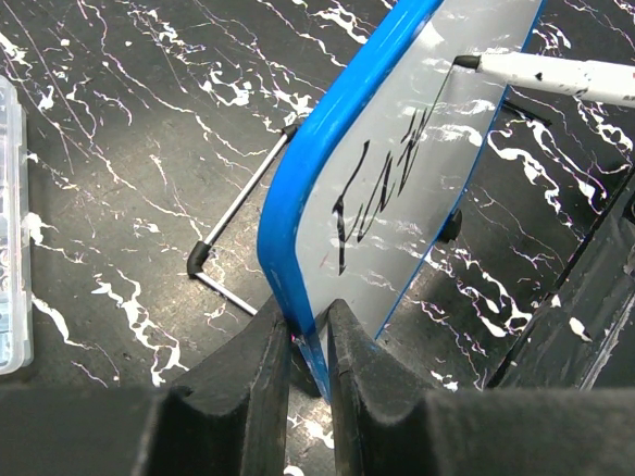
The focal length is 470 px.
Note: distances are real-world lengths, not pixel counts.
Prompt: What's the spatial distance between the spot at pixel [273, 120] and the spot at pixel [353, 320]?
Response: Roughly 31.5 centimeters in a straight line.

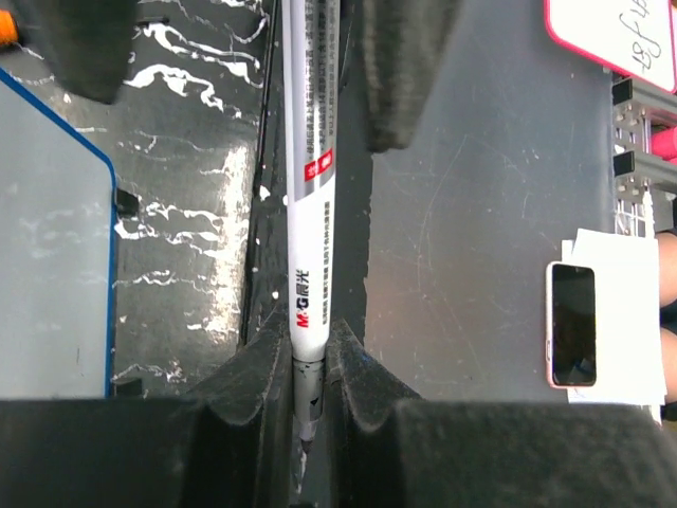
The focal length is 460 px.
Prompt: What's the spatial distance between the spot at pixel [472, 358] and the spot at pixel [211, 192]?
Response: Roughly 33.5 centimeters in a straight line.

